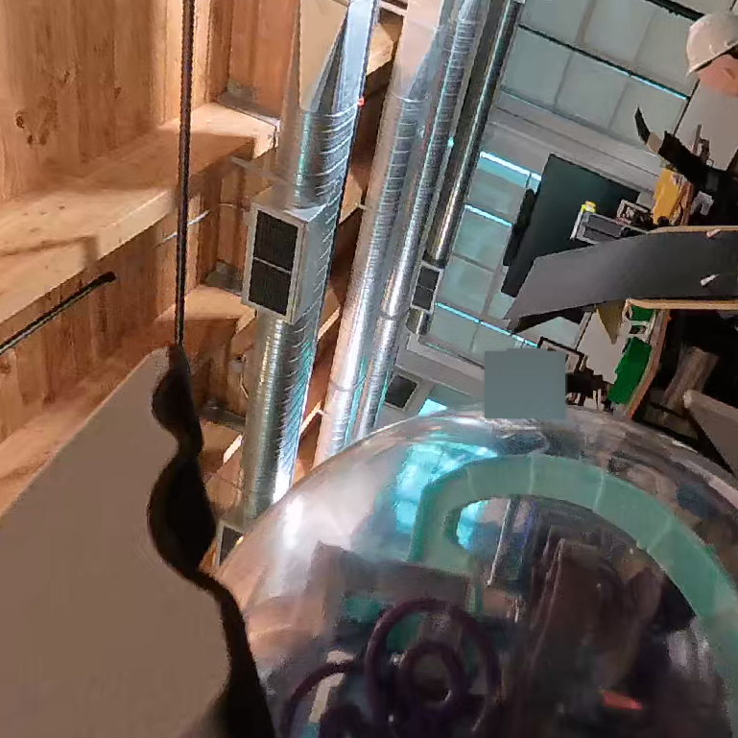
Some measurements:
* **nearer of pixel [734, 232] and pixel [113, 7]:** pixel [734, 232]
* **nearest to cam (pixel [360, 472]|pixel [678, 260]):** pixel [360, 472]
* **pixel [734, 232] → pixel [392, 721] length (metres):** 1.55
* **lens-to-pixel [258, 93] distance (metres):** 4.84
